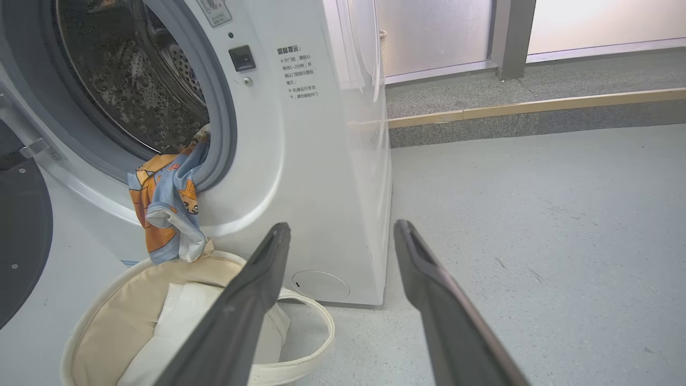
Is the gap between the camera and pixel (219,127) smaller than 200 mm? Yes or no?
no

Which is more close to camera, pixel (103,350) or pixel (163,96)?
pixel (103,350)

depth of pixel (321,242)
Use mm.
approx. 410 mm

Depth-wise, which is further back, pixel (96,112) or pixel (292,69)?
pixel (96,112)

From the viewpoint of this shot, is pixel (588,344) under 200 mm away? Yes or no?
no

